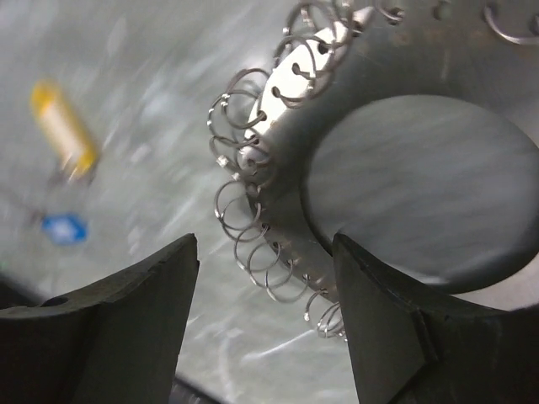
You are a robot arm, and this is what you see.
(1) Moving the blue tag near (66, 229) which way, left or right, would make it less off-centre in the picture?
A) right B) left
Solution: A
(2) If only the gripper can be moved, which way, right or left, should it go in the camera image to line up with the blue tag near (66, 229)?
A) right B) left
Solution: B
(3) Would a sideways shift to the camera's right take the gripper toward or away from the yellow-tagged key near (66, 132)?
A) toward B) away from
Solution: B
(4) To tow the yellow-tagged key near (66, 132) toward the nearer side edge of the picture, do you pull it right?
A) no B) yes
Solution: A
